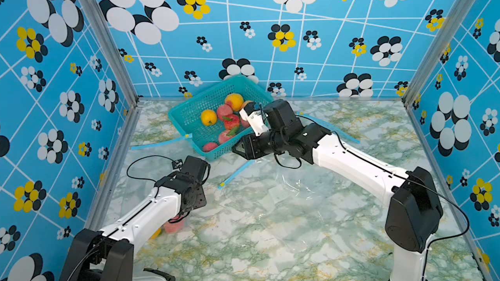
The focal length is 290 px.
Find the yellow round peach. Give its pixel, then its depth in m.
(209, 117), 1.102 m
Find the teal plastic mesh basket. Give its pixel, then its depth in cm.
(188, 115), 110.4 cm
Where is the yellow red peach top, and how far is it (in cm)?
(234, 100), 114.2 cm
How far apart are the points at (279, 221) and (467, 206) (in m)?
0.611
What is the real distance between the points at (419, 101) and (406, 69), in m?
0.163
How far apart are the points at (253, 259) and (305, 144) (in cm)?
42.6
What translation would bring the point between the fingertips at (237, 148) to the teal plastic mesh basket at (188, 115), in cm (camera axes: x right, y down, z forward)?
-20.4, -10.4, 27.3
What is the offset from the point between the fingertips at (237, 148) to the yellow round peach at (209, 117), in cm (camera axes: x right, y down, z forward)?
-12.3, -9.8, 27.1
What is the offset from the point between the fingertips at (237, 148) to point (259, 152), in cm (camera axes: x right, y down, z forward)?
6.4, 0.6, -8.1
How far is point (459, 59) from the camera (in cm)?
96.9
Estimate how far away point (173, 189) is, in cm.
61.6
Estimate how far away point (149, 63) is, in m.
1.138
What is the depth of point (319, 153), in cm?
59.4
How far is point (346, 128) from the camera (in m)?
1.129
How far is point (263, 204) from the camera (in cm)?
92.9
